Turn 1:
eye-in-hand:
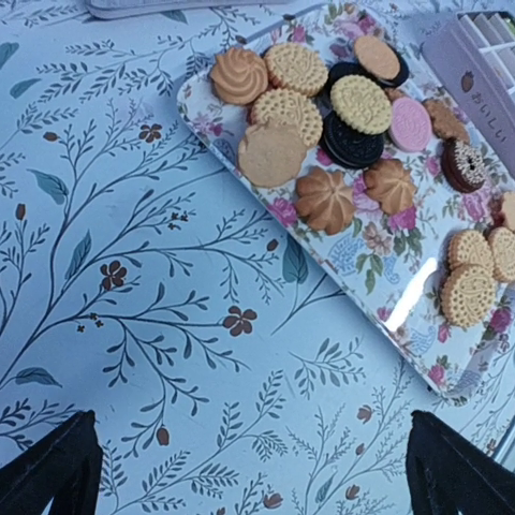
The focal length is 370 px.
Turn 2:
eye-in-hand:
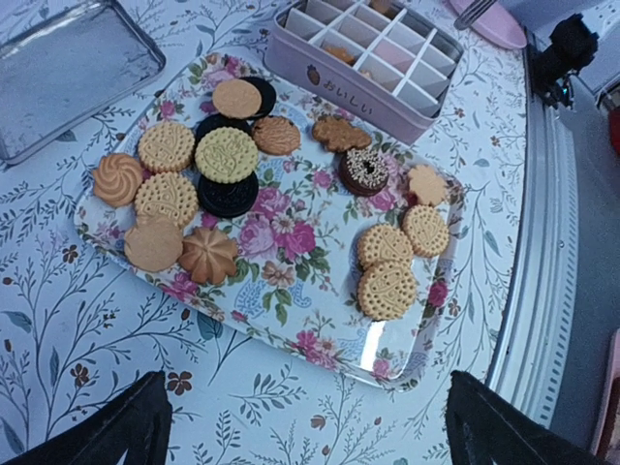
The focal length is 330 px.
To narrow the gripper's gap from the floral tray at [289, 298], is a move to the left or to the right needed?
Left
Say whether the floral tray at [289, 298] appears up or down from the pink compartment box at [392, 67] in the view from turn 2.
Down
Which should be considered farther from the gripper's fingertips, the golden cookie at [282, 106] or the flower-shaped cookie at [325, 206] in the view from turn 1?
The golden cookie
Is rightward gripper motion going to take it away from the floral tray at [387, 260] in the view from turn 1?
No
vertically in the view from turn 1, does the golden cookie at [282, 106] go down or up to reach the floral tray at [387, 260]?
Down
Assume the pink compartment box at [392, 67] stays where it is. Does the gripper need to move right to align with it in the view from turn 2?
Yes
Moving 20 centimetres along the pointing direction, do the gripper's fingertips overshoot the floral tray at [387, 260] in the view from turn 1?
Yes
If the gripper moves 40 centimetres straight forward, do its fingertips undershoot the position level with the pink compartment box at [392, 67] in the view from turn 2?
No
